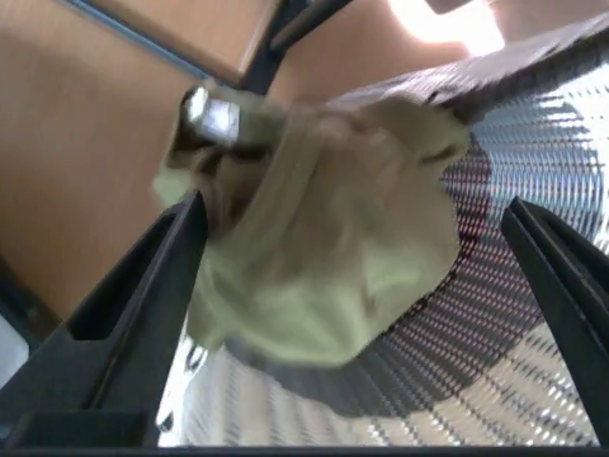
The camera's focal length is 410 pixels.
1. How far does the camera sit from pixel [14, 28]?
0.494 metres
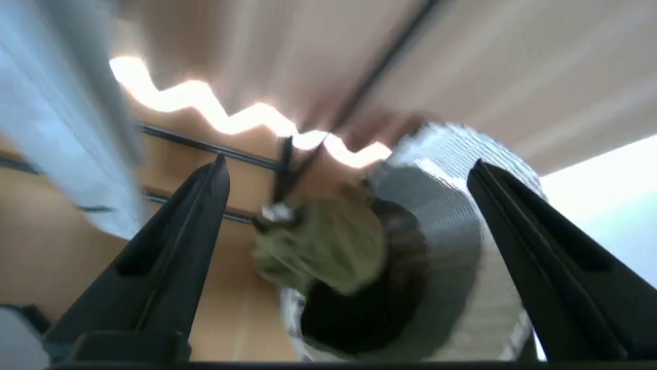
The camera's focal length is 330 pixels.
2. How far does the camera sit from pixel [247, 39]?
0.754 metres
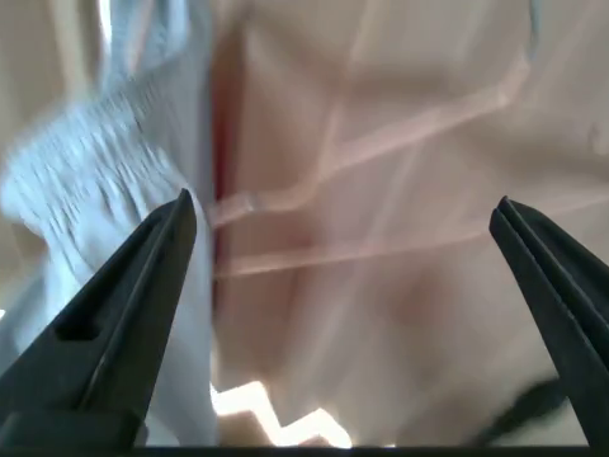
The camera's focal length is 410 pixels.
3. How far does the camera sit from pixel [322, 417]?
1.148 metres
